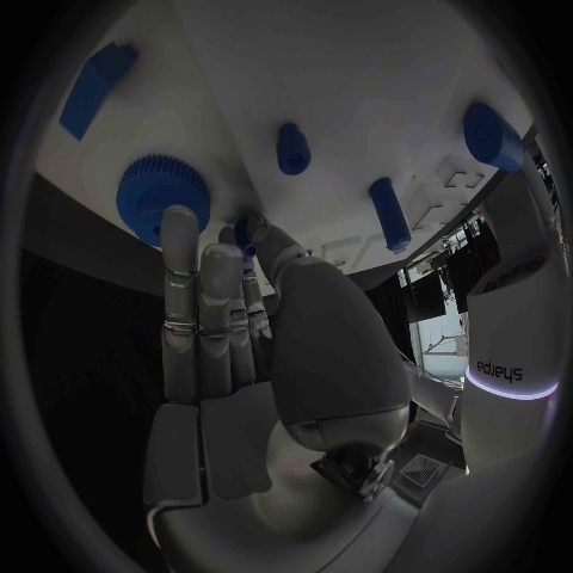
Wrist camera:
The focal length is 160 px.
Need depth of the surface at [308, 202] from the camera. Use cm. Round it. Number only.
Answer: 10
Estimate the camera's range to the surface at [389, 244]. Use cm. Round it. Number only.
Answer: 8
Does the surface at [294, 183] fall at a range of less than 20 centimeters from the camera? Write 1 for yes and 0 for no.
Answer: 1
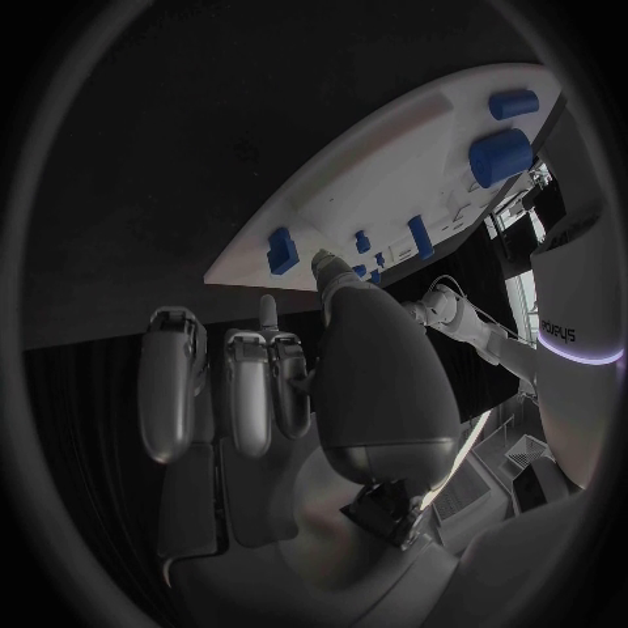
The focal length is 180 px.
Need depth of the surface at [432, 182] from the camera. Use cm. Round it. Number only.
Answer: 11
Estimate the camera's range to the surface at [238, 298]. Use cm. Round it. Number only.
Answer: 25
Does the surface at [217, 245] fall at a range of less than 20 centimeters from the camera? Write 1 for yes and 0 for no.
Answer: 1
